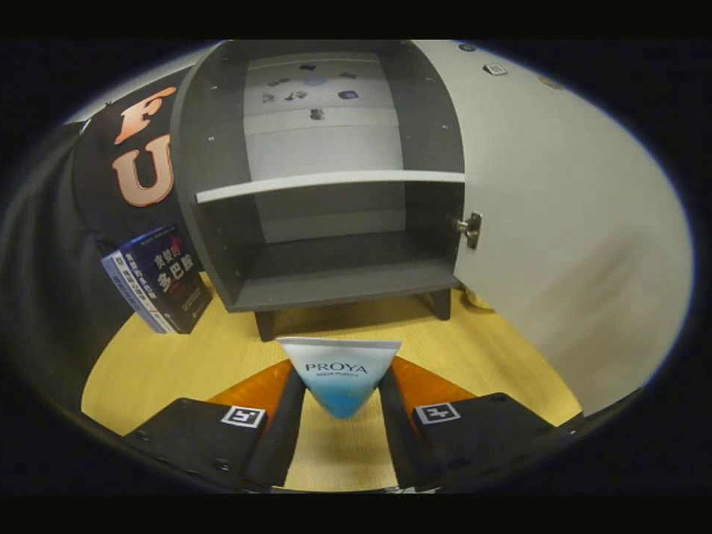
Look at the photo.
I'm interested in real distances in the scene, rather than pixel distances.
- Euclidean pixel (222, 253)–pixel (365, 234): 30.6 cm.
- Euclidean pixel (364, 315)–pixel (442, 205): 24.5 cm.
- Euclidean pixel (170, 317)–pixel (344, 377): 43.0 cm.
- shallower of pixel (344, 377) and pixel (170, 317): Pixel (344, 377).
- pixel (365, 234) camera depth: 52.5 cm.
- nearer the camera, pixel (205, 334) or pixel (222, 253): Pixel (222, 253).
